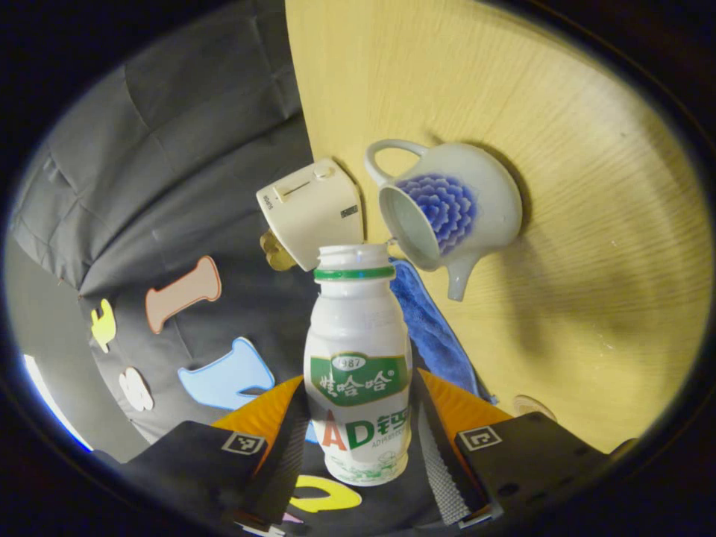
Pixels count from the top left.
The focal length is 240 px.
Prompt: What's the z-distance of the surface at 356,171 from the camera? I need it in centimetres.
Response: 35.8 centimetres

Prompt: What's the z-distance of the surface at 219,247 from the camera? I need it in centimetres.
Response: 58.9 centimetres

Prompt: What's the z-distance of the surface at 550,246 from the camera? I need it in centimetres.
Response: 12.1 centimetres

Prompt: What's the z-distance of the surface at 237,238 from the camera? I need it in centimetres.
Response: 59.5 centimetres

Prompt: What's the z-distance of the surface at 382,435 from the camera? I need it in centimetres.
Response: 9.8 centimetres

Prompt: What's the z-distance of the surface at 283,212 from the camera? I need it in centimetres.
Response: 35.8 centimetres

